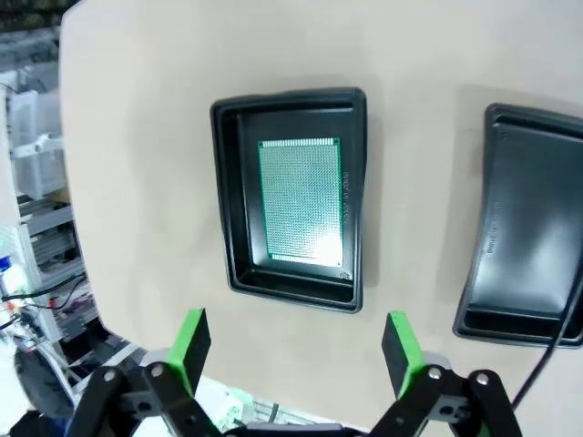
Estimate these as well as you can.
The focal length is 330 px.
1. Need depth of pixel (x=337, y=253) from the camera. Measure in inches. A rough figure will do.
Roughly 12 inches from the viewpoint.
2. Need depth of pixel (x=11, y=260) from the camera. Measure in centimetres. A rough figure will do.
I'd say 115 centimetres.
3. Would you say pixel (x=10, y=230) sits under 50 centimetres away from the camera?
No.
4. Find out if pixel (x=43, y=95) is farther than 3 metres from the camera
No.
